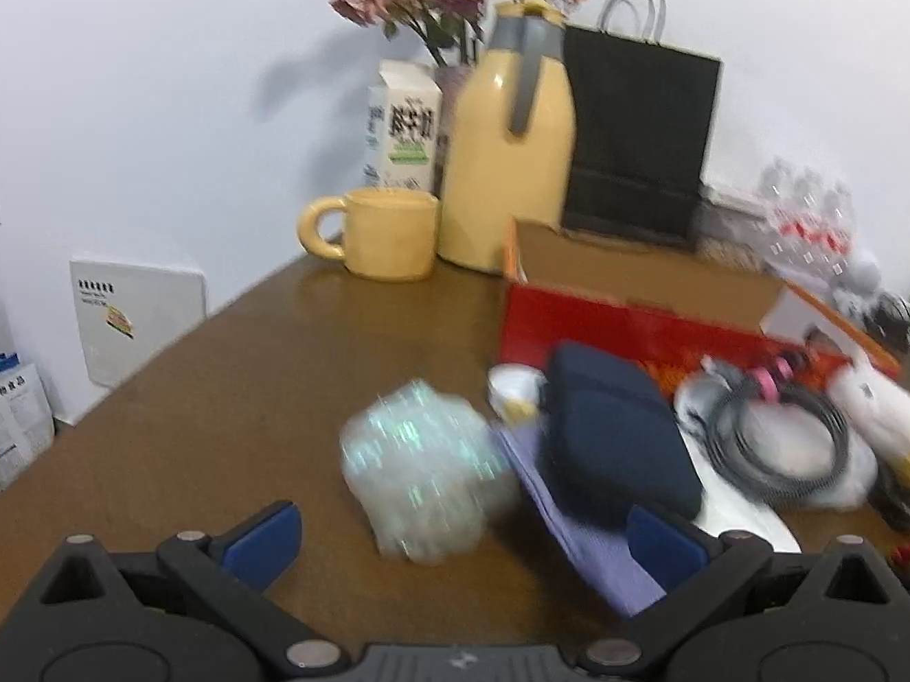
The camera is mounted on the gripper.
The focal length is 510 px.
**Question:** Would the gripper need to open less wide for the plastic bag at (428, 472) than for the yellow jug?
**Answer:** yes

**Question:** To describe the plastic bag at (428, 472) compared to the yellow jug in real life, which word is inaccurate, smaller or bigger?
**Answer:** bigger

**Question:** To get the cardboard box at (623, 314) out of the picture by the shortest sideways route, do I slide it right or left?
**Answer:** right

